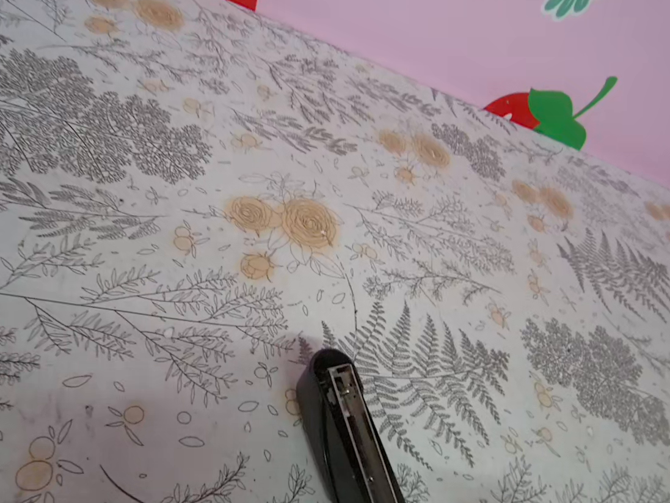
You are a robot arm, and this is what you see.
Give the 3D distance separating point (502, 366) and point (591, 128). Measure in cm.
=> 40.9 cm
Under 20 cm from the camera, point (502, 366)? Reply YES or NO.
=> NO
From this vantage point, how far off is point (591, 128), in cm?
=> 57.0 cm
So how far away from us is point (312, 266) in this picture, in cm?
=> 26.8 cm
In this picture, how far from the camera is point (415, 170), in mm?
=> 381 mm
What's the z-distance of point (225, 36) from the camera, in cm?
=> 37.9 cm
